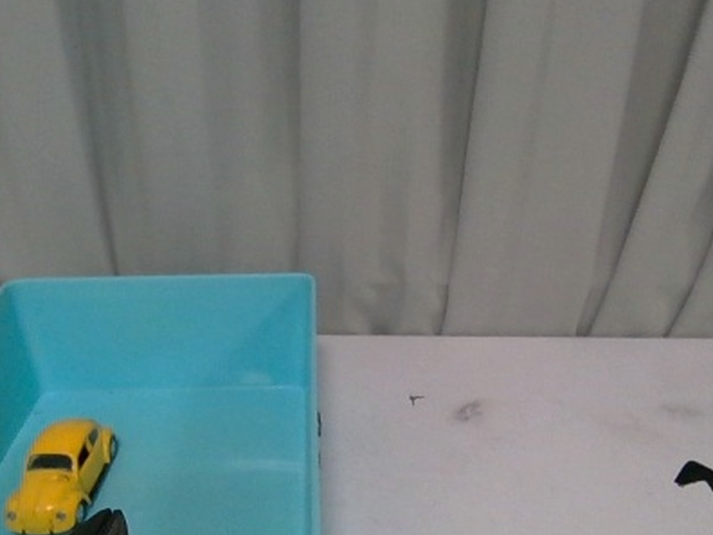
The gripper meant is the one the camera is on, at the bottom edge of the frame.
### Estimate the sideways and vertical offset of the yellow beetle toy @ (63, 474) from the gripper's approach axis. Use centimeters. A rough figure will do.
18 cm left, 22 cm down

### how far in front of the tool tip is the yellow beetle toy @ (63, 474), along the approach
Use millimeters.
277 mm

